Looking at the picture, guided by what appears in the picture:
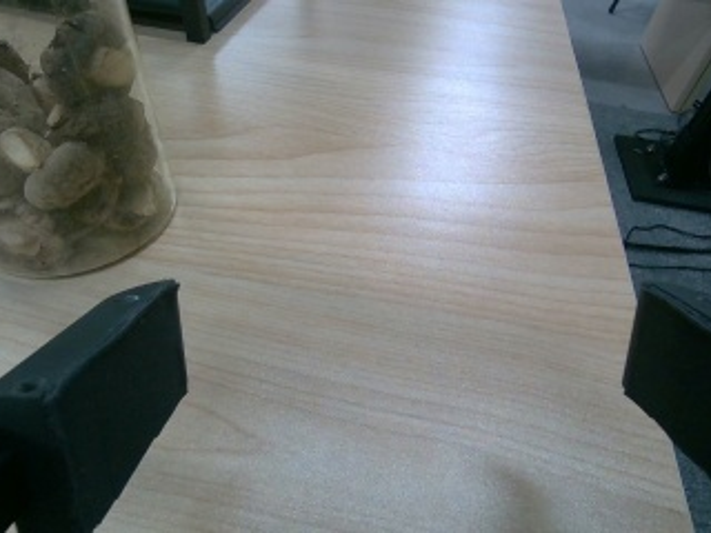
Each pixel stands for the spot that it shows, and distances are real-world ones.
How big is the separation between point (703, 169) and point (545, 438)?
4.865 ft

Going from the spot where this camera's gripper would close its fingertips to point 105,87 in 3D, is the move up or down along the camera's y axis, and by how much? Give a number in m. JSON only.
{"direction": "up", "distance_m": 0.054}

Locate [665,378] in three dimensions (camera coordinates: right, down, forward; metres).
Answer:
(0.054, 0.019, 0.082)

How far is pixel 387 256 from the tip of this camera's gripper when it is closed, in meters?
0.05

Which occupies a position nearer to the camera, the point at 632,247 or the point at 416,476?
the point at 416,476

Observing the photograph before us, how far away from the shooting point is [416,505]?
0.365 ft

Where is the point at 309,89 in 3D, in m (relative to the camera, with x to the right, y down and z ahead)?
(-0.022, -0.085, 0.232)

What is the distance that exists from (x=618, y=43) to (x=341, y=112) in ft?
7.29

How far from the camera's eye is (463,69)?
25.5cm

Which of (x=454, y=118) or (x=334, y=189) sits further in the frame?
(x=454, y=118)

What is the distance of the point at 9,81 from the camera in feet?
0.37

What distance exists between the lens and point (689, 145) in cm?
123.7

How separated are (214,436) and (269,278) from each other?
0.169 feet

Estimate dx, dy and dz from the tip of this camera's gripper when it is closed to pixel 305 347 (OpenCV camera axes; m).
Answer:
(-0.025, 0.017, 0.025)

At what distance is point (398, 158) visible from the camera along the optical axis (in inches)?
7.84

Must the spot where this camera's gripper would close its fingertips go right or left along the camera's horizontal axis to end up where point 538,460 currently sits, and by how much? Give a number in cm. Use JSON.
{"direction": "right", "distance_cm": 3.5}

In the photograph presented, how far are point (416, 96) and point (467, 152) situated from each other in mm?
48

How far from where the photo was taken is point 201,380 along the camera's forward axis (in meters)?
0.13

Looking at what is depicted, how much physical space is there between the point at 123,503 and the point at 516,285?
0.12 m

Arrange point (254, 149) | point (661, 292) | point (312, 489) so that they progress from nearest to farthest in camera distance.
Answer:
1. point (661, 292)
2. point (312, 489)
3. point (254, 149)

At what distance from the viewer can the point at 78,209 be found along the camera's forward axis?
13.6cm

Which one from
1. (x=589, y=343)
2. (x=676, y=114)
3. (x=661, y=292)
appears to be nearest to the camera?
(x=661, y=292)

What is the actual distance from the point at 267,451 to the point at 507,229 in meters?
0.11

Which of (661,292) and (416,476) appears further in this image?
(416,476)

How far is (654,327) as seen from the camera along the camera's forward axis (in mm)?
84

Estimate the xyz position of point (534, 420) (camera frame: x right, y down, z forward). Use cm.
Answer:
(4.7, 4.1, 12.7)

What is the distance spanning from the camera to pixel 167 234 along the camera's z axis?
0.536ft
